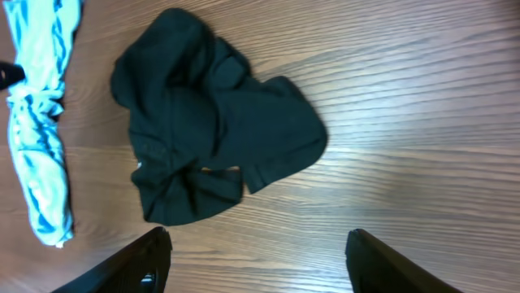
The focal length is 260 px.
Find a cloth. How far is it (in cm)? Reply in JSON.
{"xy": [217, 121], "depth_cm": 37.1}
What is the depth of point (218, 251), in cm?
41.5
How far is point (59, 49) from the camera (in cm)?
55.1
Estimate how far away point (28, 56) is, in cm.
59.9
